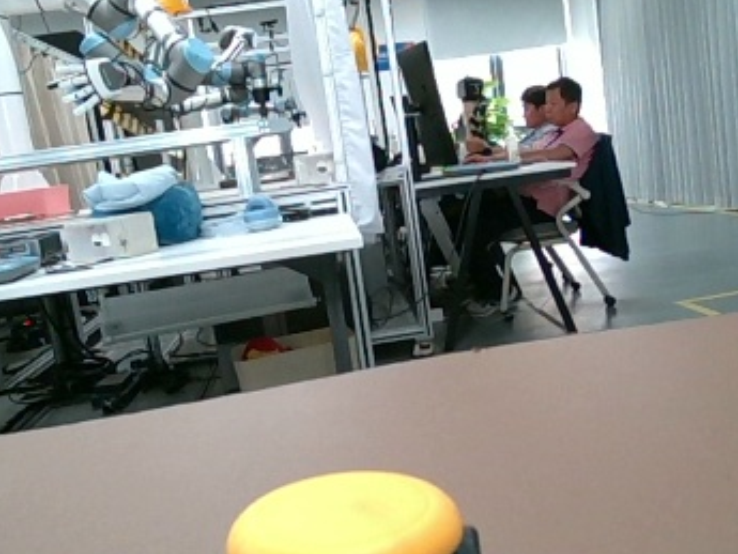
How much distance separates the camera from the point at (493, 460)? About 0.365 m from the camera.
Which one is more distant from the lens: the point at (580, 345) or the point at (176, 227)? The point at (176, 227) is the farther one.
Please estimate how far the point at (50, 445) lies from the point at (580, 345). Around 0.323 m, point to point.
